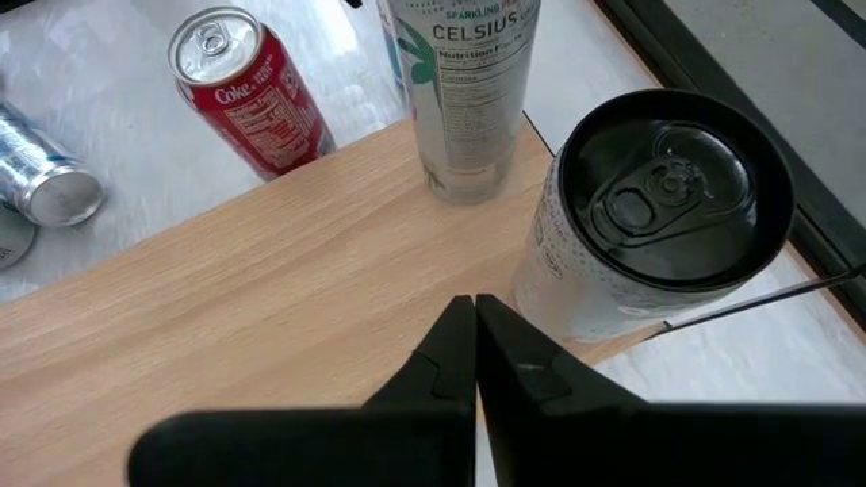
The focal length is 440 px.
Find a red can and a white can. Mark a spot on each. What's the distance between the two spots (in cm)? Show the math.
Red can: at (241, 87), depth ≈ 23.7 cm
White can: at (659, 227), depth ≈ 11.1 cm
Gap across the image ≈ 18.0 cm
Depth gap = 23.7 − 11.1 = 12.6 cm
Distance = √(gap across the image² + depth gap²) = √(18.0² + 12.6²) = 22.0 cm
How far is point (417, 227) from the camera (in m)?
0.276
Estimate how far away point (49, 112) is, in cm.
38.7
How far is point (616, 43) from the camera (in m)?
0.361
